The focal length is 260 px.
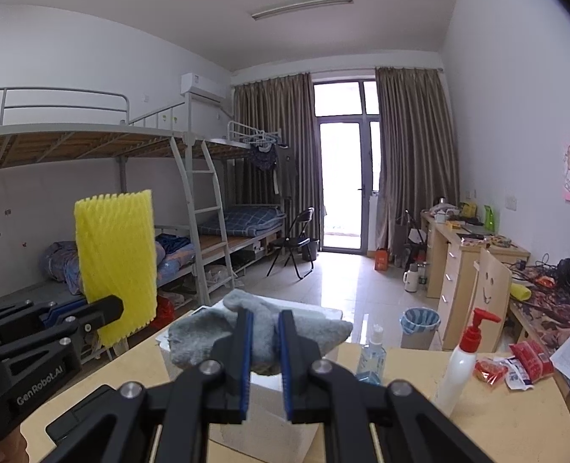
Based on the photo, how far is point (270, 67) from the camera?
3601mm

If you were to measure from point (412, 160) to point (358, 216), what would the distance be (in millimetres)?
1142

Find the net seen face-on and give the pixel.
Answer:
[116,264]

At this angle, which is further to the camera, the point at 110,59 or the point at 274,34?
the point at 274,34

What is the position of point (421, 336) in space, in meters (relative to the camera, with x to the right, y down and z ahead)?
(0.833, 0.610, 1.321)

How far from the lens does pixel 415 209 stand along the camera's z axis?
3119 millimetres

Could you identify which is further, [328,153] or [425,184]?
[328,153]

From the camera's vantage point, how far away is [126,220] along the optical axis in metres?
0.151

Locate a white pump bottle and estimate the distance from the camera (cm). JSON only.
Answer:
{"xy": [462, 362], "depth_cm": 22.8}

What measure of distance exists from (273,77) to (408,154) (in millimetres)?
2338

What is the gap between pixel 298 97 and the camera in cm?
350.1

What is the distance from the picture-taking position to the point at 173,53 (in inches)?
102.72

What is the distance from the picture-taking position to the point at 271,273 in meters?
3.001

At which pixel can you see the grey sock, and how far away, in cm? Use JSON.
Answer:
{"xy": [260, 337], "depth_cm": 10.8}

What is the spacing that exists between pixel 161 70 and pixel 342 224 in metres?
3.267

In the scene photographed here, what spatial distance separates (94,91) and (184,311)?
1.837 m

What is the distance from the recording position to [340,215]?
377.3cm

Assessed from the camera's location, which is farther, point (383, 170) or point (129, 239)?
point (383, 170)

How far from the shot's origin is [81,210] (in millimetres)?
123

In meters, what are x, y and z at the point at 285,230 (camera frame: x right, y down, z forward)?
(0.010, -0.015, 3.763)
